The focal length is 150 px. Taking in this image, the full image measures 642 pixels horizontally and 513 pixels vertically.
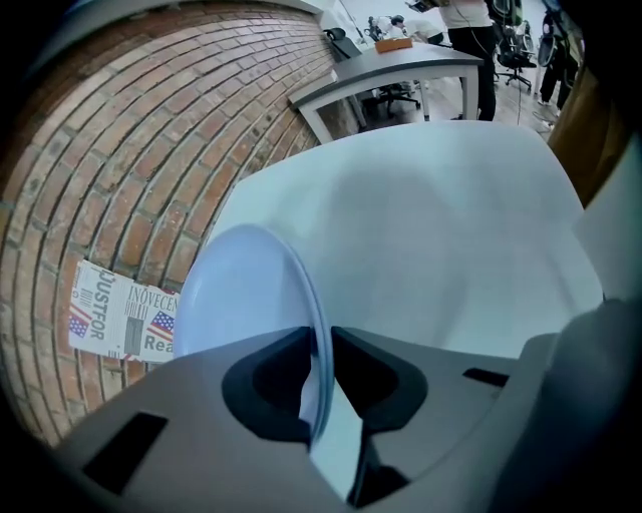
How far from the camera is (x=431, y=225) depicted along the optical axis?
0.104 m

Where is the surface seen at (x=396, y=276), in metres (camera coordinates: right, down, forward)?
(0.058, 0.015, 0.107)

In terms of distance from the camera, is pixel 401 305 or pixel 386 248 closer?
pixel 401 305

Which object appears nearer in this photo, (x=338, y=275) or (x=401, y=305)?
(x=401, y=305)

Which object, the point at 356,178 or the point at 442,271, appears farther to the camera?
the point at 356,178

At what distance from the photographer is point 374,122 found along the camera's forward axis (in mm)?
1398

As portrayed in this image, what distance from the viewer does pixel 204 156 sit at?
31.4 centimetres

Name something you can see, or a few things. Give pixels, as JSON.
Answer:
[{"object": "brick wall", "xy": [119, 150]}]

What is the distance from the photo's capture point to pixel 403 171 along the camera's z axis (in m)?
0.134

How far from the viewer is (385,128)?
0.169 m

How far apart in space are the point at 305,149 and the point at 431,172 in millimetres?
738

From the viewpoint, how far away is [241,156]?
40.9cm

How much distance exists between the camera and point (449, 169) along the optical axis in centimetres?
10.8

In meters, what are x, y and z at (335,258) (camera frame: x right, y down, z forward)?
(0.015, 0.002, 0.139)

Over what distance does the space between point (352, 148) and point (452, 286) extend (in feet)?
0.672

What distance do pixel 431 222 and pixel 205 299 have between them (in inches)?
10.37

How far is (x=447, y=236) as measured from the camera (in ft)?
0.314

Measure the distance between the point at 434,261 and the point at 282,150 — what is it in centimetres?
67.8
